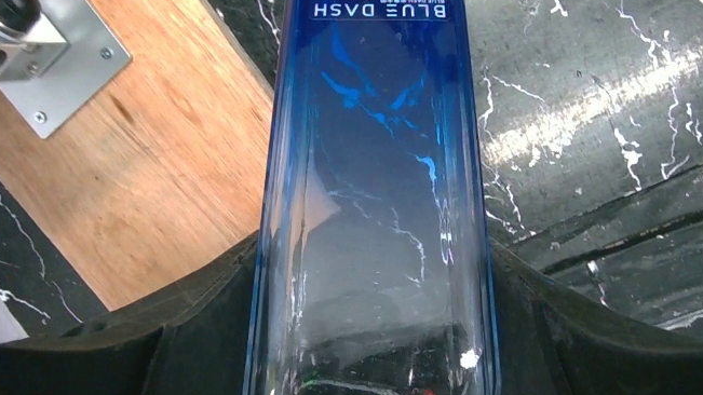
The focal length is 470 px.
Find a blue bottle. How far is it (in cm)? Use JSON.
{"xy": [372, 350], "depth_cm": 10.7}
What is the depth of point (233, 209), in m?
0.338
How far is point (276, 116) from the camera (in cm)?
13.1
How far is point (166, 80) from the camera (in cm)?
31.8
